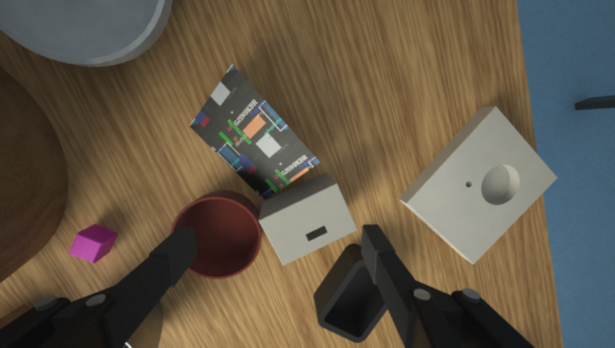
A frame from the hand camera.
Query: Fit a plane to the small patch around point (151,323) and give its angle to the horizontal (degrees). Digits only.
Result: 80
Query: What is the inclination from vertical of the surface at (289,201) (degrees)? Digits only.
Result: 1
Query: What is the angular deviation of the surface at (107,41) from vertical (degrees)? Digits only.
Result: 63
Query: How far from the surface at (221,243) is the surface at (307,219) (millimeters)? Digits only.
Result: 94
